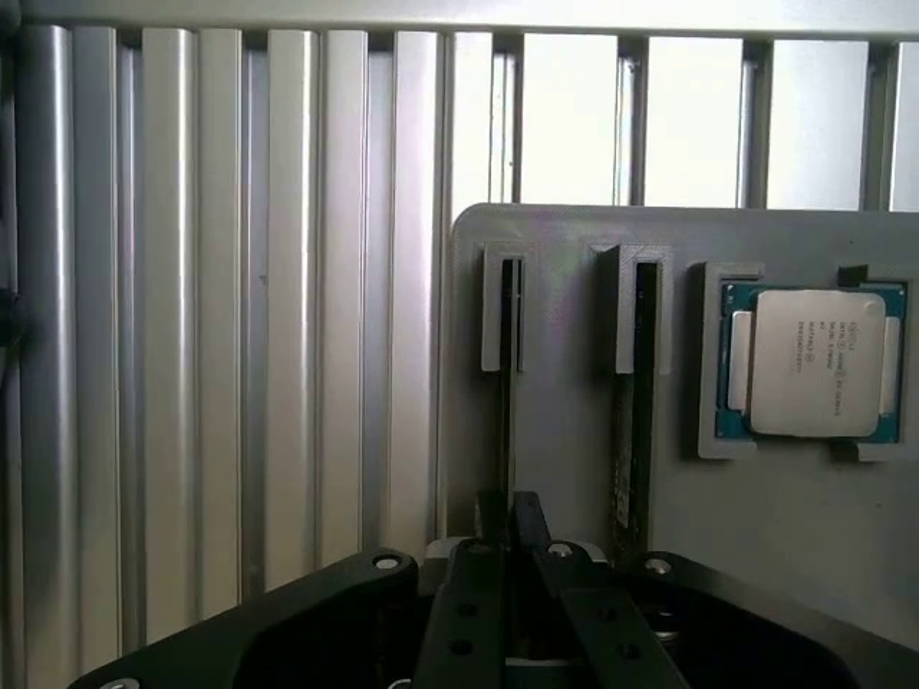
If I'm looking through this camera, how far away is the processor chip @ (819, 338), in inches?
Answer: Around 6.3 inches.
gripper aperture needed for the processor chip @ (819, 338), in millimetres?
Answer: Around 37 millimetres.
